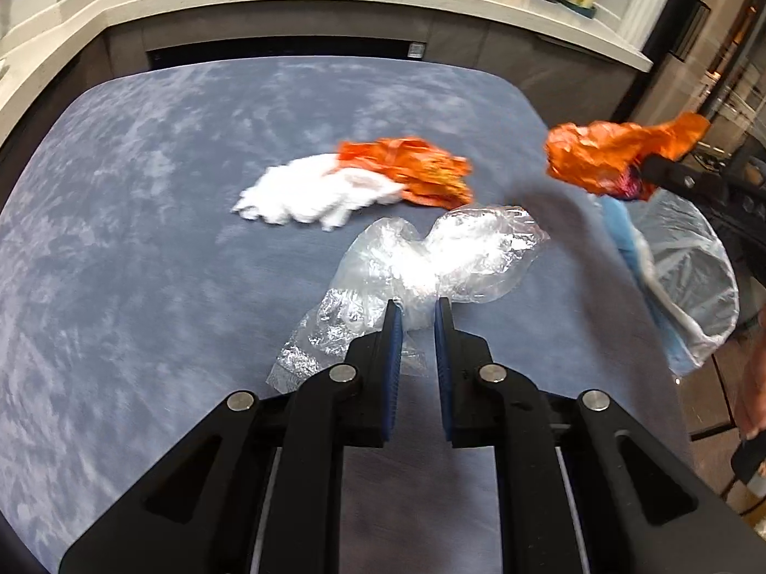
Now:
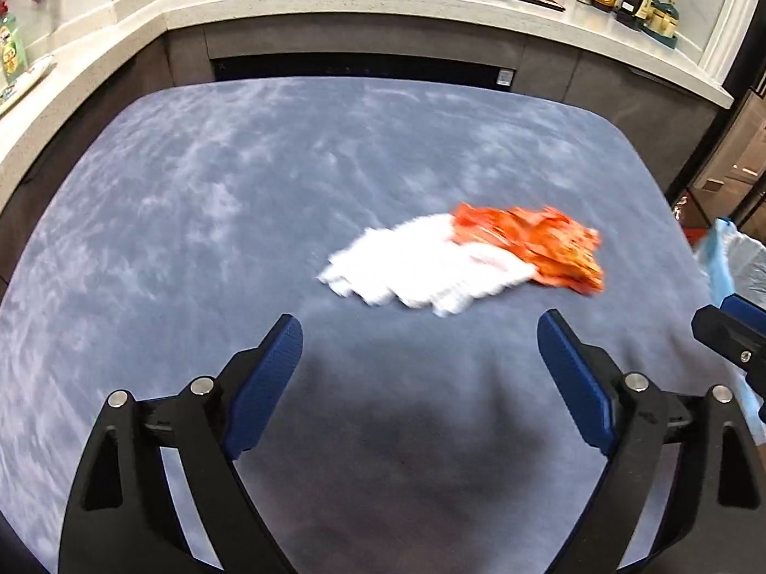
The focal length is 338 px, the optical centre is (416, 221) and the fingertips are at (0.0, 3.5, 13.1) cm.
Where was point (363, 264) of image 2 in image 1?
[265, 194]
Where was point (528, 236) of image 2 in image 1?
[394, 159]
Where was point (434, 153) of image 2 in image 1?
[334, 112]
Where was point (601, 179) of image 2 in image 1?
[489, 127]
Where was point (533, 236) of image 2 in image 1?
[398, 160]
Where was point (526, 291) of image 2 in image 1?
[402, 209]
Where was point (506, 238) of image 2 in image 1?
[377, 163]
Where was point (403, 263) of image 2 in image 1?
[296, 189]
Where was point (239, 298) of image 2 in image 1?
[173, 233]
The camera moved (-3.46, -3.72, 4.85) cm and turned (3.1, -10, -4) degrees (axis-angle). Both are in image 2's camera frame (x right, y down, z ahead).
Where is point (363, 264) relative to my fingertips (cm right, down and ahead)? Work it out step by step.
In image 1: (265, 194)
Lens distortion: too large to triangulate
Depth: about 18.4 cm
Right of the camera = (x - centre x) * depth / focal length = (363 - 416) * 18.4 / 338 = -2.9 cm
Down from the camera = (y - centre y) * depth / focal length = (264 - 221) * 18.4 / 338 = 2.3 cm
From the fingertips = (right, down, depth) - fingertips = (-2.9, 2.3, 18.4) - (0.0, 3.5, 13.1) = (-2.9, -1.2, 5.3) cm
Would the fingertips close on that exact spot? no
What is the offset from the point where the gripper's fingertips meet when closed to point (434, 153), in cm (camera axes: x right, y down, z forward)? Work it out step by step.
In image 1: (334, 112)
Lens distortion: too large to triangulate
Depth: about 28.3 cm
Right of the camera = (x - centre x) * depth / focal length = (434 - 416) * 28.3 / 338 = 1.5 cm
Down from the camera = (y - centre y) * depth / focal length = (153 - 221) * 28.3 / 338 = -5.7 cm
From the fingertips = (right, down, depth) - fingertips = (1.5, -5.7, 28.3) - (0.0, 3.5, 13.1) = (1.5, -9.2, 15.2) cm
Would the fingertips close on that exact spot? no
